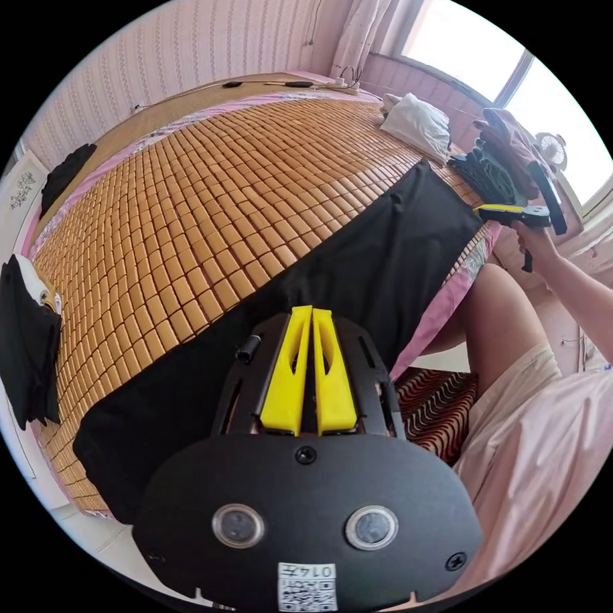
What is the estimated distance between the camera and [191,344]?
0.193 m

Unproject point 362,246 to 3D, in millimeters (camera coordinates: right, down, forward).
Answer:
(81, -87, 258)

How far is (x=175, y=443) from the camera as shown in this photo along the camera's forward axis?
15.2 cm

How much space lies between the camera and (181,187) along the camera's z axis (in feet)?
0.905

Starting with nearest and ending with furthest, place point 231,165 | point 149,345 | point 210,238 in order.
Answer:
point 149,345
point 210,238
point 231,165

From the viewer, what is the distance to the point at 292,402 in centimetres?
6.7

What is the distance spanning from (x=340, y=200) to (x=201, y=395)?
34.8cm

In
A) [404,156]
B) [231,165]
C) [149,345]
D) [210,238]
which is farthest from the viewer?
[404,156]

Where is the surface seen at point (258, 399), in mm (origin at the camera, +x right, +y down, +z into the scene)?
(-19, 36, 66)

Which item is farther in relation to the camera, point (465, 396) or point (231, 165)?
point (231, 165)

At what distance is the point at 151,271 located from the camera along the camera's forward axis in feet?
0.720

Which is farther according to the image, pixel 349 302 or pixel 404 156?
pixel 404 156

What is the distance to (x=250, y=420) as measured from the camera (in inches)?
2.32

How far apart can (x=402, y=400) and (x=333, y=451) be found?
370mm

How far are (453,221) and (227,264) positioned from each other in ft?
1.542

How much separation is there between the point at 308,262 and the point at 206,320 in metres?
0.148

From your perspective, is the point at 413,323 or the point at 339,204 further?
the point at 339,204

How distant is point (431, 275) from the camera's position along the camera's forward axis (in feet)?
0.852

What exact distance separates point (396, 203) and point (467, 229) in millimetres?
216

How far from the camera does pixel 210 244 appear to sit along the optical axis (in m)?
0.241

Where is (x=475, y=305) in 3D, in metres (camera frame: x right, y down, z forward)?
(0.353, -0.003, 0.297)

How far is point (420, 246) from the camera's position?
0.905 ft

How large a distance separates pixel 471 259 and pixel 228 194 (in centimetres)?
50.7
